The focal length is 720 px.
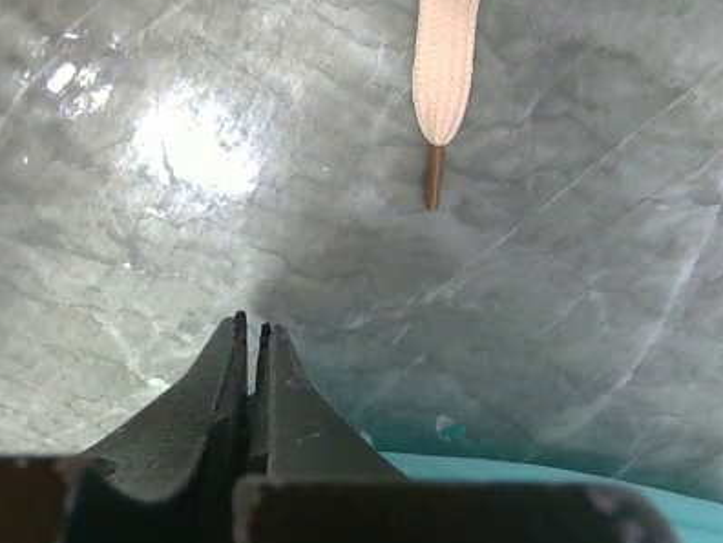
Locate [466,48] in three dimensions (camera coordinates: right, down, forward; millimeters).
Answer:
(19, -41, 133)

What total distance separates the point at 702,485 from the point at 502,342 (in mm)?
62

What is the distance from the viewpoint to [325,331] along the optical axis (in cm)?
16.2

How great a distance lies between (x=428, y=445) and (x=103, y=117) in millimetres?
106

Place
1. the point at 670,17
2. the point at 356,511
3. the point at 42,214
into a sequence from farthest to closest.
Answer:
the point at 42,214 → the point at 670,17 → the point at 356,511

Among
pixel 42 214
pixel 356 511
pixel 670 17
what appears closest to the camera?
pixel 356 511

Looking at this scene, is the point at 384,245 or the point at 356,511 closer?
the point at 356,511

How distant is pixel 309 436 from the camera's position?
87mm

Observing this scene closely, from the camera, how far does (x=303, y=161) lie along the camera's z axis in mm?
144

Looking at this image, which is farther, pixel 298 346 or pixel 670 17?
pixel 298 346

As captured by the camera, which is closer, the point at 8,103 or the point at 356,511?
the point at 356,511

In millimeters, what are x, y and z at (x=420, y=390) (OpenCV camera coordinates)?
(13, 27, 168)

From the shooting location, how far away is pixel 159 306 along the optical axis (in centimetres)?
16.1

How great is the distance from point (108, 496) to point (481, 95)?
0.11 meters

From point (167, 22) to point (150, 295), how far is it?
6.1 centimetres

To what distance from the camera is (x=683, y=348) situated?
0.526ft

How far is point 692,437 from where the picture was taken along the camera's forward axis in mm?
171

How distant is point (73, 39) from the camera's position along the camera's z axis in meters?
0.13

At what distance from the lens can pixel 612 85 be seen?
0.446ft

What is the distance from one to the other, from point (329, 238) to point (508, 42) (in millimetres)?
52

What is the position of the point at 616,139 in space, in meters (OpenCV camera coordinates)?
(0.048, -0.025, 0.140)

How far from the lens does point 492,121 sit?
5.49 inches

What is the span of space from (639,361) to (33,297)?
13.8 centimetres
